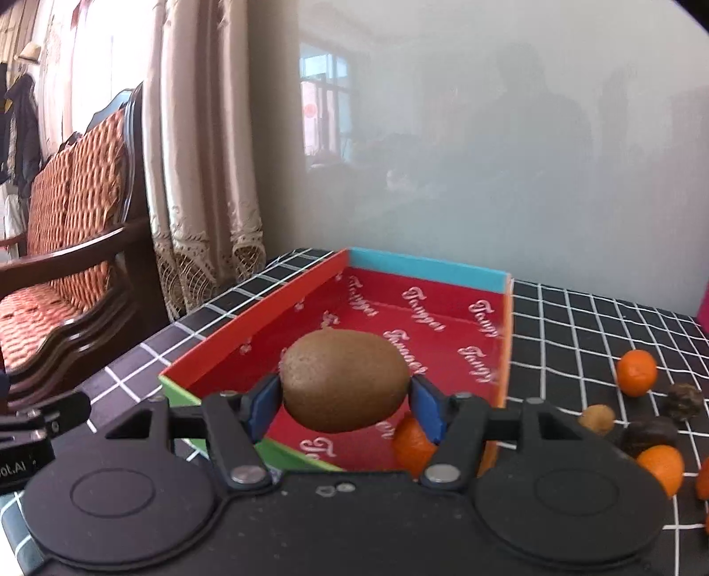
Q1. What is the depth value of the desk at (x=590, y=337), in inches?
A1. The depth is 11.0 in.

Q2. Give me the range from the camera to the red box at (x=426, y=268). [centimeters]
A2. About 31.7 cm from the camera.

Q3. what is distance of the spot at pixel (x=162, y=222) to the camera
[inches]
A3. About 19.8 in from the camera.

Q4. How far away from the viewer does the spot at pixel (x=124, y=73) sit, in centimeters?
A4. 78.3 cm or so.

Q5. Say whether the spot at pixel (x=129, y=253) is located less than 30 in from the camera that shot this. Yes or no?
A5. Yes.

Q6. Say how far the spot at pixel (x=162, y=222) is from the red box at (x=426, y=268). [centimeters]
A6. It comes to 45.6 cm.

